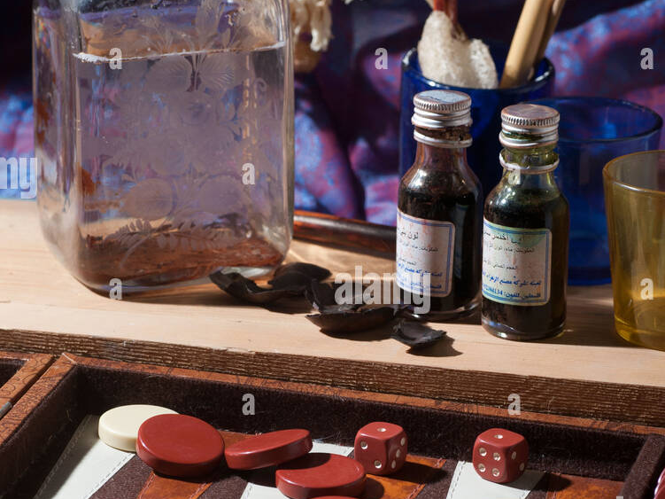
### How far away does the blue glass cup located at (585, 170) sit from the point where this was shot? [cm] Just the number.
80.7

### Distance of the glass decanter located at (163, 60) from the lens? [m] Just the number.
0.777

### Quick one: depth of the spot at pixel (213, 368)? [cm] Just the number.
75.2

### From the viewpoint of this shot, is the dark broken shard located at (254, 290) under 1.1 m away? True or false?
true

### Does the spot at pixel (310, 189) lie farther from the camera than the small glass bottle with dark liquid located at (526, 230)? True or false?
true

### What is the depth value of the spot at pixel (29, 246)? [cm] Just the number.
85.9

